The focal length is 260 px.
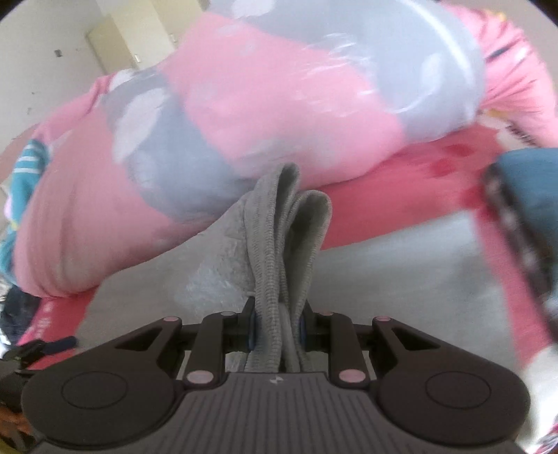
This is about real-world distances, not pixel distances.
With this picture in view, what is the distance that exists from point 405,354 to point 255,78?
346 millimetres

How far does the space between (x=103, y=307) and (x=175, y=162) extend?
8.93 inches

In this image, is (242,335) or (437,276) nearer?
(242,335)

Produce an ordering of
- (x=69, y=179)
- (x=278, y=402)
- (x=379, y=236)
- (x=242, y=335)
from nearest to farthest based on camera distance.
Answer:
(x=278, y=402) < (x=242, y=335) < (x=379, y=236) < (x=69, y=179)

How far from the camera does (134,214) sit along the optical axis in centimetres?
34.5

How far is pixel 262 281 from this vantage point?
112 millimetres

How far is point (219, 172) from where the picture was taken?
0.316 m

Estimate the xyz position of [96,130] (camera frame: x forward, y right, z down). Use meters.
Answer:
(0.359, -0.333, -0.199)

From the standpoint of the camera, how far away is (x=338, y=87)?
0.264m

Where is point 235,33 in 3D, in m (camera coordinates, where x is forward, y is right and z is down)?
(0.346, -0.075, -0.359)

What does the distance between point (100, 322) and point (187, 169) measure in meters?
0.237

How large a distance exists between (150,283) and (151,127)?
226mm

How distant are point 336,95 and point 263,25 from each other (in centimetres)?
21.3

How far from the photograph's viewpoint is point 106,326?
0.859ft

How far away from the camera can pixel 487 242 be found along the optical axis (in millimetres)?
212

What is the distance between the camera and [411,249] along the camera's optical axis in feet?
0.810

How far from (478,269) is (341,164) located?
212 mm

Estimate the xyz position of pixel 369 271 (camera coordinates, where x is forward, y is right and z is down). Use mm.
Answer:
(249, 91, 32)

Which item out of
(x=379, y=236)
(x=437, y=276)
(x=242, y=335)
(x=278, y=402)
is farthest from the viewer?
(x=379, y=236)

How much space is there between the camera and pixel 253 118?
0.294 meters

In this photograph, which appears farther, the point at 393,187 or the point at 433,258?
the point at 393,187

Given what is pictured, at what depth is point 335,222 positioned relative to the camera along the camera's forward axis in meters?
0.328
